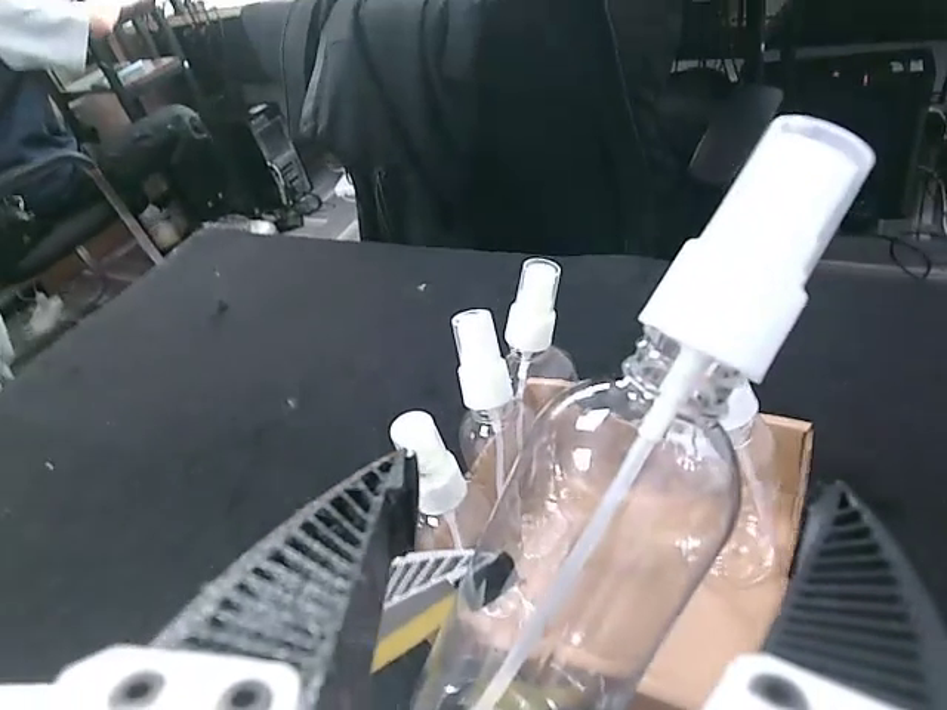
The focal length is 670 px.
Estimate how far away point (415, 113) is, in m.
0.65
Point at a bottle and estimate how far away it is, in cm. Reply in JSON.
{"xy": [452, 506], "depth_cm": 25.9}
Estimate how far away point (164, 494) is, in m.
0.46
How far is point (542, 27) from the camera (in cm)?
61.2
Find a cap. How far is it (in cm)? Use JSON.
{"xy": [530, 321], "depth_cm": 31.8}
